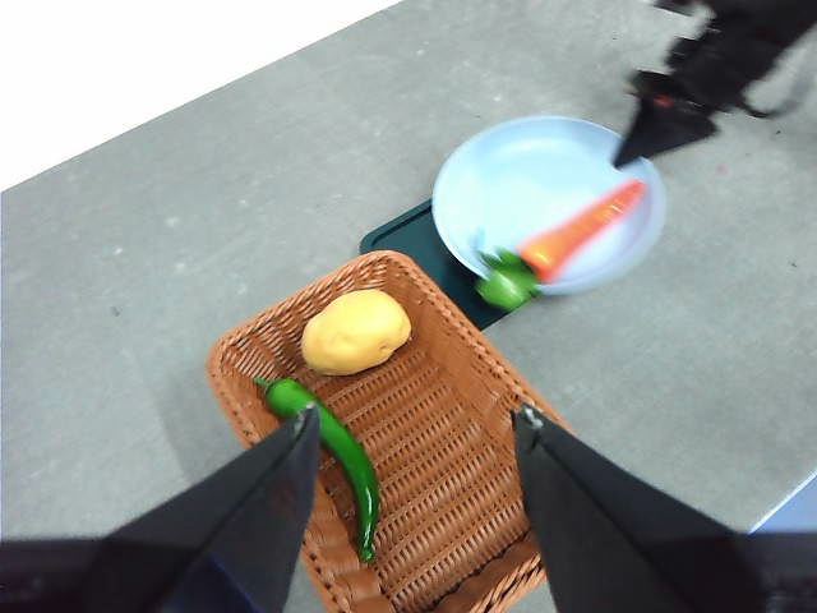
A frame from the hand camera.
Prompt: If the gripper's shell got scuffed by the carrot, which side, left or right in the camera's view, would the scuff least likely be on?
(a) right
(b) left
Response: b

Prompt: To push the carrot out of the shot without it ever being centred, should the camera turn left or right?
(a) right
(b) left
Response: b

